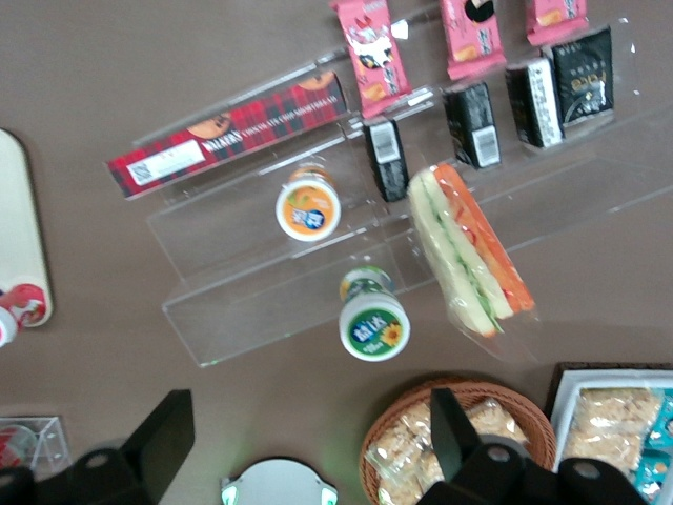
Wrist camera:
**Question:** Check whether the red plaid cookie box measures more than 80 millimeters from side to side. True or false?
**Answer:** false

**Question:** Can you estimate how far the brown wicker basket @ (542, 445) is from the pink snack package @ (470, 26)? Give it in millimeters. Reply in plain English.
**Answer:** Between the pink snack package @ (470, 26) and the brown wicker basket @ (542, 445), the distance is 581 millimeters.

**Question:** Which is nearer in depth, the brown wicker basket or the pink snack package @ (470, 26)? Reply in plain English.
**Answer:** Of the brown wicker basket and the pink snack package @ (470, 26), the one in front from the camera's view is the pink snack package.

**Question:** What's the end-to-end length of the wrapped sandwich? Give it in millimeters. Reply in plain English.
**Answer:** Judging from the image, the wrapped sandwich is about 136 millimeters long.

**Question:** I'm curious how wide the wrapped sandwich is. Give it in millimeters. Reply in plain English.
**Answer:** To grasp the wrapped sandwich, the gripper must open about 56 millimeters.

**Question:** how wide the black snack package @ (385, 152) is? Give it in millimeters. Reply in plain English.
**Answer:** Measured across, the black snack package @ (385, 152) comes to 30 millimeters.

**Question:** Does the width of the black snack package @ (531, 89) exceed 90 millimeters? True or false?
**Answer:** false

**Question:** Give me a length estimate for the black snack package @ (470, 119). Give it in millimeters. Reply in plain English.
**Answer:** Judging from the image, the black snack package @ (470, 119) is about 72 millimeters long.

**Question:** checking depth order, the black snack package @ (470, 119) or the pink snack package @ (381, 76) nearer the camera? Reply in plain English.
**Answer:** Between the black snack package @ (470, 119) and the pink snack package @ (381, 76), the one that comes first in depth is the black snack package.

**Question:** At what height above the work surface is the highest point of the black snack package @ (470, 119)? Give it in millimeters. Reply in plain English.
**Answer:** The top of the black snack package @ (470, 119) is 145 millimeters above the work surface.

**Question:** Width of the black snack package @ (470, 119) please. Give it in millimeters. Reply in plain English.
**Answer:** The width across the black snack package @ (470, 119) works out to 41 millimeters.

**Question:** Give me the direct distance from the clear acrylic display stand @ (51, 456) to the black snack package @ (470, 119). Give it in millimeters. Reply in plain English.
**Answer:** distance from the clear acrylic display stand @ (51, 456) to the black snack package @ (470, 119) is roughly 776 millimeters

